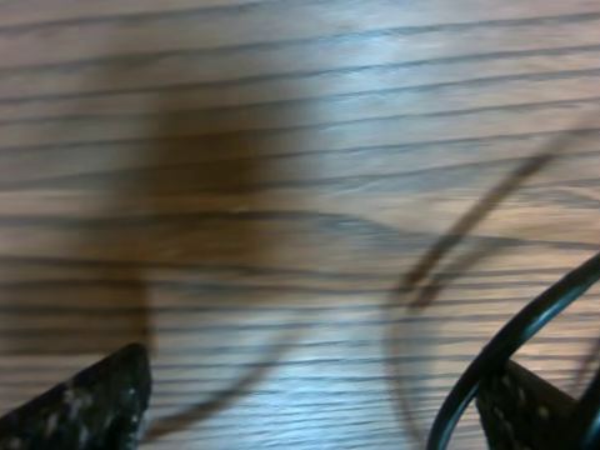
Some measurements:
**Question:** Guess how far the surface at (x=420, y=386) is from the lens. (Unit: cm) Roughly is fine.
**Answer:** 12

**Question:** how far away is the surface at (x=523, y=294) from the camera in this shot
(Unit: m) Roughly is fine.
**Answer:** 0.11

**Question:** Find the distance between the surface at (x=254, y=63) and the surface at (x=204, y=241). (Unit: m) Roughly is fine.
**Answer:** 0.04

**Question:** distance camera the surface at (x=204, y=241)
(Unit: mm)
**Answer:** 101

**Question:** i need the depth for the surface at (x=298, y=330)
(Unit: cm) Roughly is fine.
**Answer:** 11

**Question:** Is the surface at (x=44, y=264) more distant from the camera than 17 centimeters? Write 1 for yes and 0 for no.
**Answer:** 0

